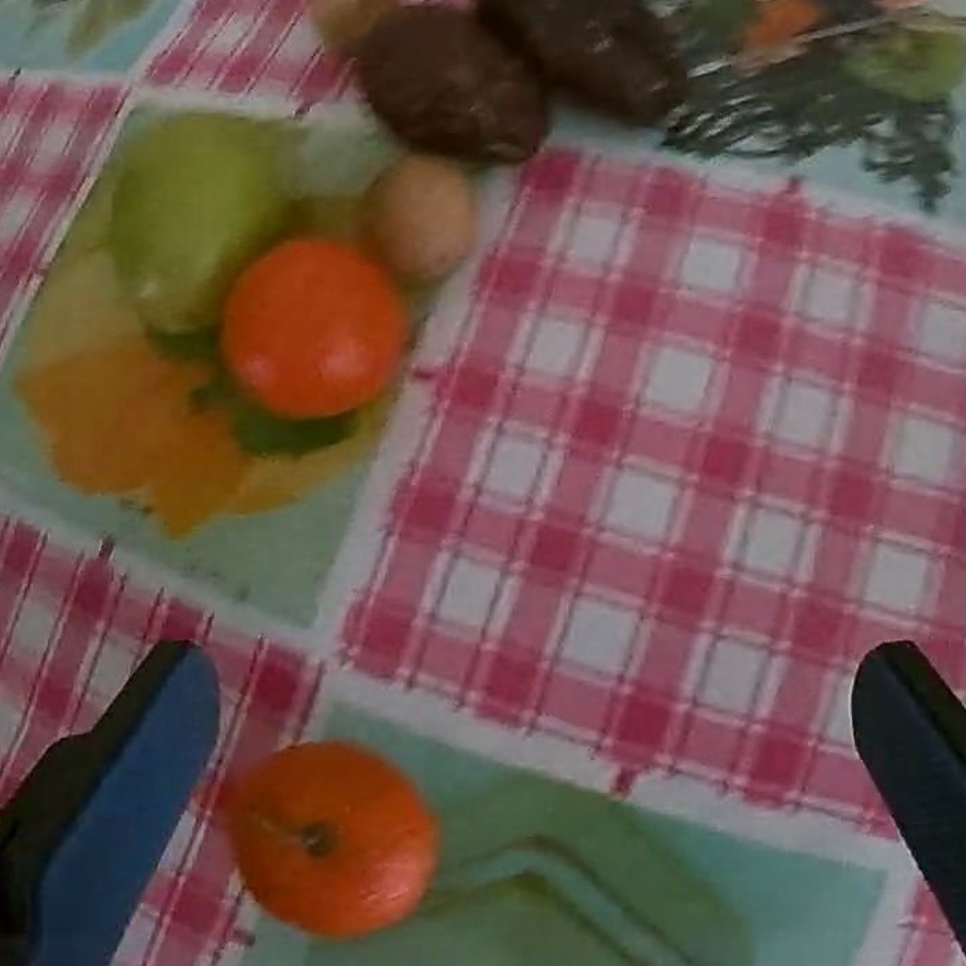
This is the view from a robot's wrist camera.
If the orange at (x=315, y=326) had to go to where the green pear at (x=201, y=202) is, what would the move be in the camera's left/right, up/down and forward/back directions? No need to be exact.
3cm to the left / 3cm up / 1cm forward
Would you say the orange at (x=315, y=326) is wider than 6cm? Return a boolean.
false
